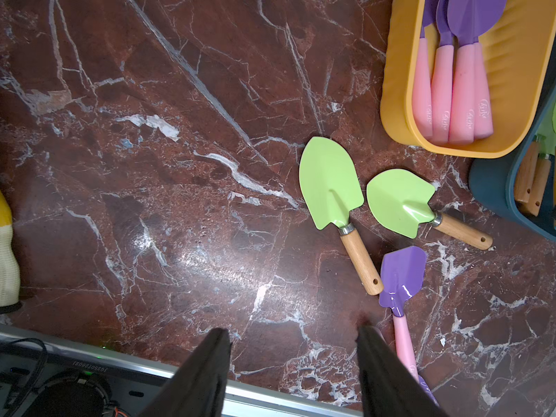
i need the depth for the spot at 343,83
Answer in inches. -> about 10.2 in
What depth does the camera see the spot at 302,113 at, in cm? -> about 25.9 cm
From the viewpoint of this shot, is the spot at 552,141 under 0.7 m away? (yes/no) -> yes
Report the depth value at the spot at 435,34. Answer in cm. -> about 25.9 cm
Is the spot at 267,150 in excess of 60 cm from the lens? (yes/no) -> no
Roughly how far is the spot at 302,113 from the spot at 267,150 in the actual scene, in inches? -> about 2.2 in
